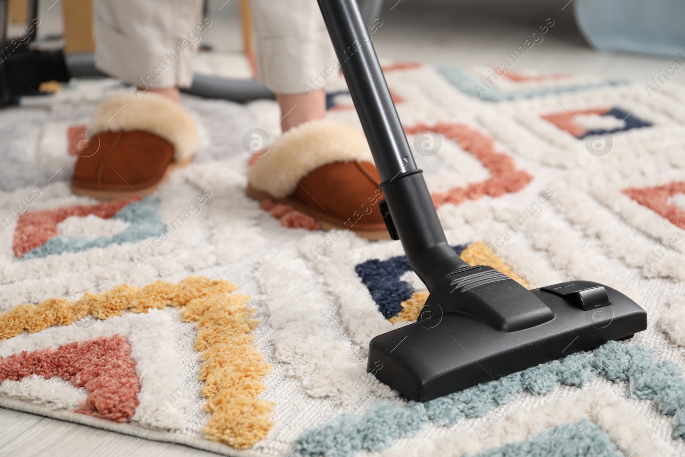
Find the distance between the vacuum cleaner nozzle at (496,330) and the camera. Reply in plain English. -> Around 0.716 metres.
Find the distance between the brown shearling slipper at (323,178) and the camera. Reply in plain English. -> Around 0.995 metres.
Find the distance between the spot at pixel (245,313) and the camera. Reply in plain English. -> Around 0.820 metres.
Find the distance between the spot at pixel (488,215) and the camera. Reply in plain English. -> Around 1.002 metres.
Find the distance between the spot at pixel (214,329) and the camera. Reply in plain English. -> Around 0.798 metres.
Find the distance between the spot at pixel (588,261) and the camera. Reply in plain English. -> Around 0.895 metres.
